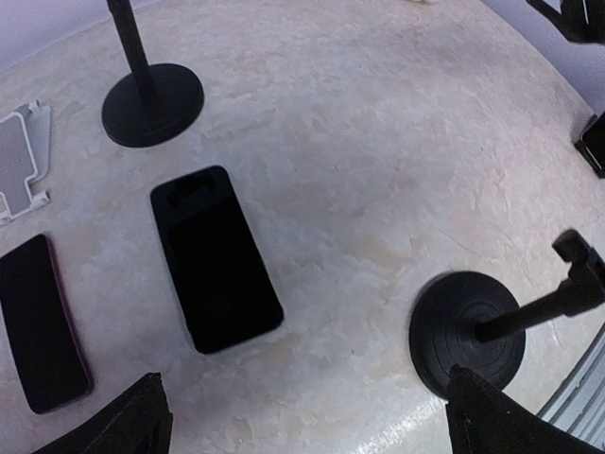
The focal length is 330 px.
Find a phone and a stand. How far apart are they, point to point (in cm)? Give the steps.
Phone: at (228, 298), depth ≈ 23.5 cm
Stand: at (469, 323), depth ≈ 23.3 cm
Offset in the image plane ≈ 18.7 cm
Depth offset = 23.5 − 23.3 = 0.2 cm
Straight-line distance = √(offset in the image plane² + depth offset²) = √(18.7² + 0.2²) = 18.7 cm
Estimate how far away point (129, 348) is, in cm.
21.8
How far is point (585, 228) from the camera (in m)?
0.311
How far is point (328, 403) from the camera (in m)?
0.219
